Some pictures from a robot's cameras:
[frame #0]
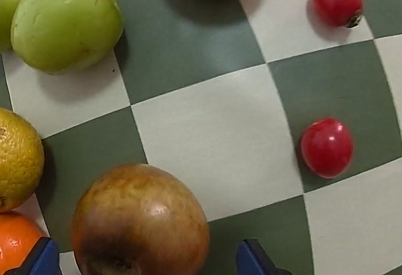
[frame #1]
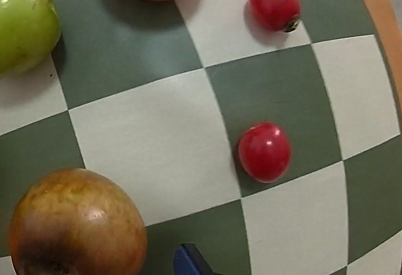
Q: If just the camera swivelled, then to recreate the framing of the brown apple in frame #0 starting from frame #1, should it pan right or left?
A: left
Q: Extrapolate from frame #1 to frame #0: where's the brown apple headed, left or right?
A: right
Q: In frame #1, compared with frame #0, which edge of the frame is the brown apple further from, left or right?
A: right
